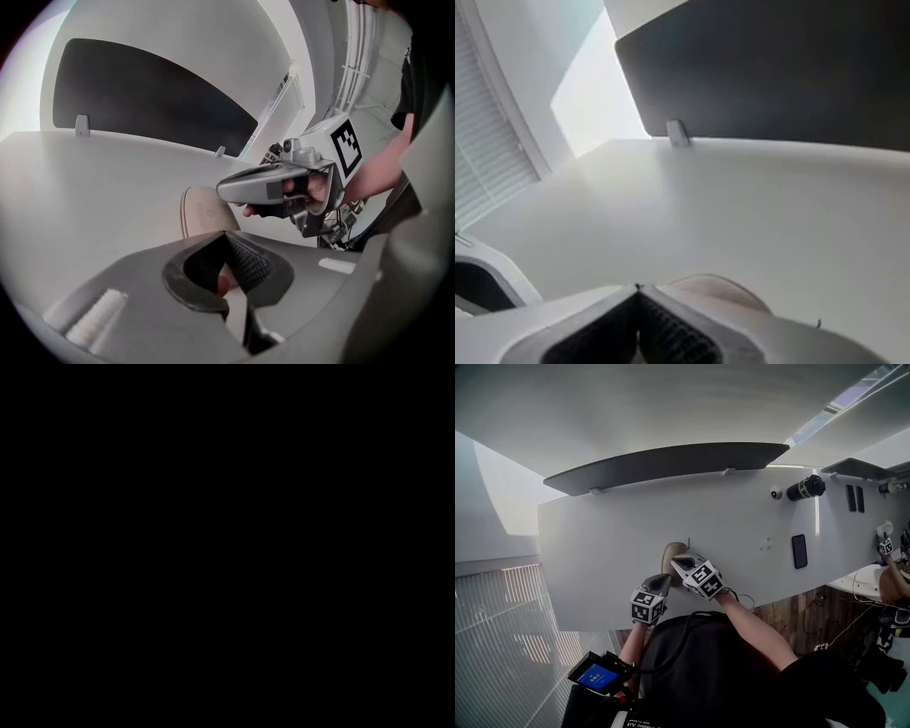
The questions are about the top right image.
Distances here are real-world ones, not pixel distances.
Q1. Distance of point [833, 108] relative to point [549, 201]?
A1. 531 millimetres

Q2. What's the camera depth reading for point [549, 201]?
A2. 434 millimetres

Q3. So how far is point [809, 157] from point [727, 32]?
A3. 210 millimetres

Q4. Which is more close to camera, point [809, 157] or point [809, 191]?
A4. point [809, 191]

